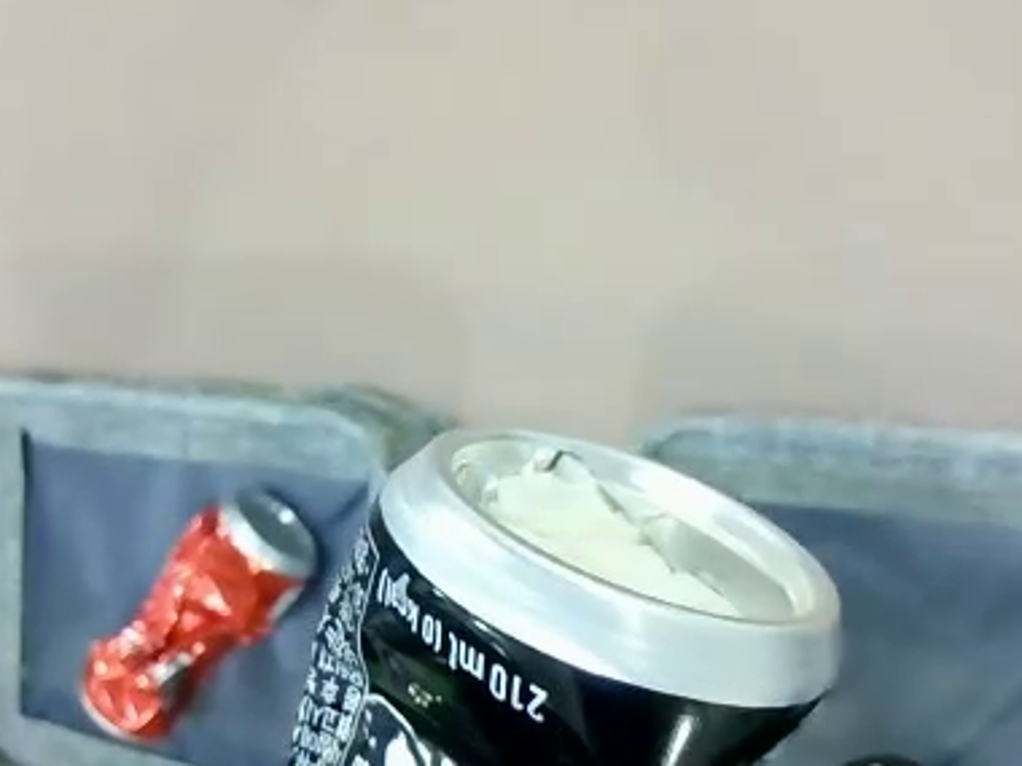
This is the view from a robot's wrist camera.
If the image were flipped so that up becomes down, which side of the dark can seen at 552,667 would the crushed red can seen at 240,565 be on, left or right? Left
Suppose you list the objects from nearest to farthest relative to the camera. Is the dark can seen at 552,667 listed later than the crushed red can seen at 240,565? No
To help a person at the camera spot the dark can seen at 552,667, should I tell them it's right or left of the crushed red can seen at 240,565? Right
